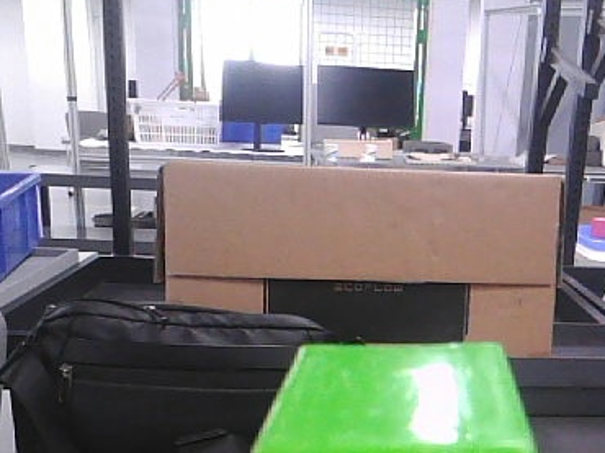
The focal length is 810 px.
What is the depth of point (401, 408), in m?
0.095
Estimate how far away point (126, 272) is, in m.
1.500
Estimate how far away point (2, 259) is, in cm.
139.9
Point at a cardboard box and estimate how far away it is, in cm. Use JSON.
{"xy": [429, 255], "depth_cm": 92.5}
